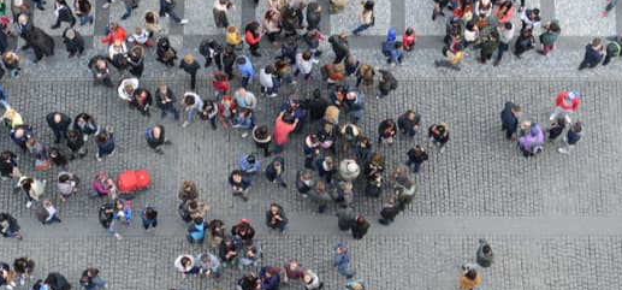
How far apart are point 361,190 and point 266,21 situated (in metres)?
4.89

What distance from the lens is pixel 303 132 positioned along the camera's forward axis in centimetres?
2406

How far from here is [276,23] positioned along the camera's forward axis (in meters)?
23.8

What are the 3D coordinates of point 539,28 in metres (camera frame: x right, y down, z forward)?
(6.09, -3.11, 25.35)

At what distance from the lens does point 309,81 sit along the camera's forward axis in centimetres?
2461

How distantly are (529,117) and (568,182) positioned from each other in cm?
193

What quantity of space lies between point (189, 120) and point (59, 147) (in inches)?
132

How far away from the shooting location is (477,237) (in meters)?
23.3

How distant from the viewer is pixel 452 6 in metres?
25.2

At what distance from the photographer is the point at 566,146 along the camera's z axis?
2399 centimetres

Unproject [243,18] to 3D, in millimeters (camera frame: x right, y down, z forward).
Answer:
(-1814, -3402, 25419)

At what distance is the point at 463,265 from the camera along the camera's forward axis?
75.2ft

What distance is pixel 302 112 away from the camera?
22.8 metres

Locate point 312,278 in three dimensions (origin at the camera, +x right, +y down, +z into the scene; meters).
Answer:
(0.03, 3.01, 21.45)

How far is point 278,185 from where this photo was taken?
23.6 metres

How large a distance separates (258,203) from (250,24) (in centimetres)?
448

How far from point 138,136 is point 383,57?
22.0 ft

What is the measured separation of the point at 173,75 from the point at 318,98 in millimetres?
4318
